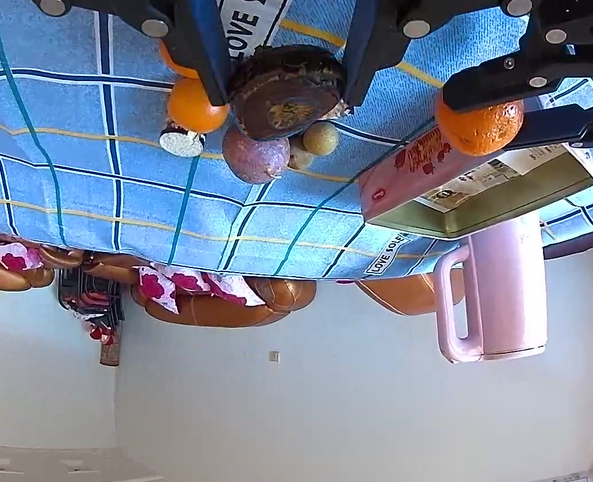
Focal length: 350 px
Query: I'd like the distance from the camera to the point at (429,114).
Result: Approx. 24 cm
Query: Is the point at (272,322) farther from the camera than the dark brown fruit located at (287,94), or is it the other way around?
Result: The point at (272,322)
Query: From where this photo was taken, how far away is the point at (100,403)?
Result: Approx. 376 cm
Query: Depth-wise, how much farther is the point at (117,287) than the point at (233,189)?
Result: Approx. 337 cm
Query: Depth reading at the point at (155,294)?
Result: Approx. 306 cm
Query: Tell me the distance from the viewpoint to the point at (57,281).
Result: Approx. 346 cm
